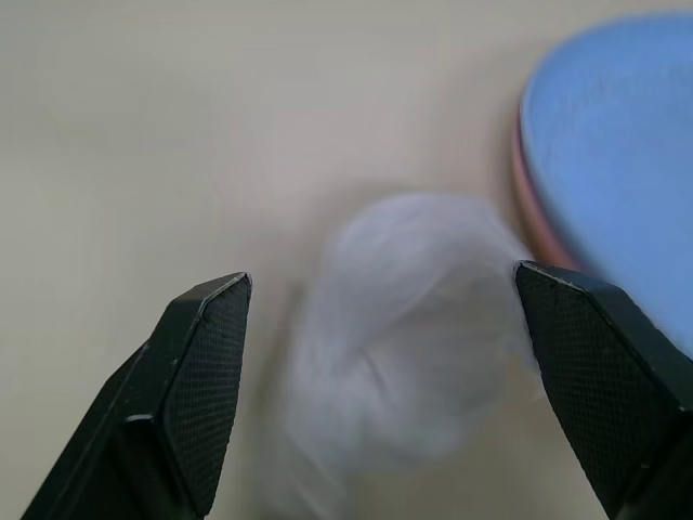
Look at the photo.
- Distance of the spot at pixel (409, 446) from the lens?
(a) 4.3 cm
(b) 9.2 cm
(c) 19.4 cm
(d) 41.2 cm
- b
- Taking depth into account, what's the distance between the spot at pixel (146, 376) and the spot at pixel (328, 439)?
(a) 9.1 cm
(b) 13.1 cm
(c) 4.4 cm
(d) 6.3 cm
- c
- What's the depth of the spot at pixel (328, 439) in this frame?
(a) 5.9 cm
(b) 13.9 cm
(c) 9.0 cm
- c
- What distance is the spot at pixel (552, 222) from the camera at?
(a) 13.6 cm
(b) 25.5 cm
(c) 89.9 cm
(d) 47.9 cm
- a
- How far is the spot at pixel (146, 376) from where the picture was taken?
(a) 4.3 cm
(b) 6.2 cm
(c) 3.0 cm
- b
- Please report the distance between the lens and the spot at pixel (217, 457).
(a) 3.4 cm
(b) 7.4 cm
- b
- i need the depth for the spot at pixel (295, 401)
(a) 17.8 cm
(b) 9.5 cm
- b
